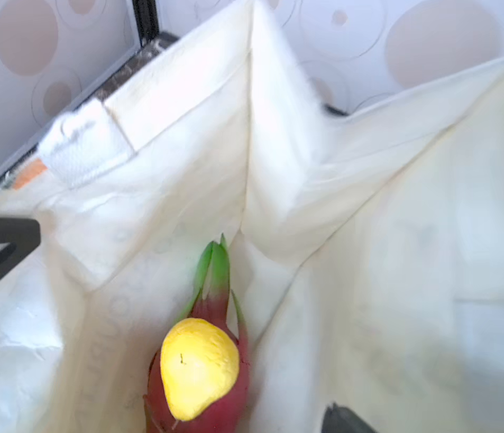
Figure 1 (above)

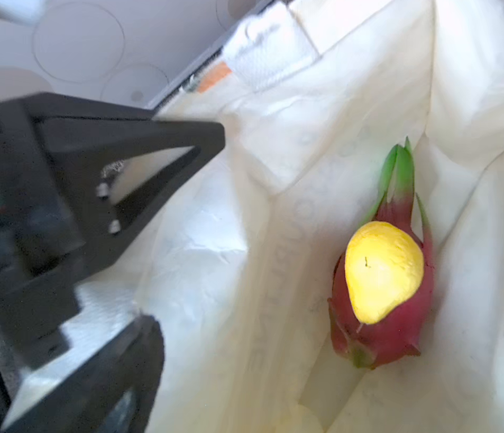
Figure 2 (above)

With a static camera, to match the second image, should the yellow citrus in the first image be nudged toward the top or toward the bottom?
toward the top
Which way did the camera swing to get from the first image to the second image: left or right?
left
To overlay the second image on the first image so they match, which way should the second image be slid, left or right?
left
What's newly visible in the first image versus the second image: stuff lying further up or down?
up
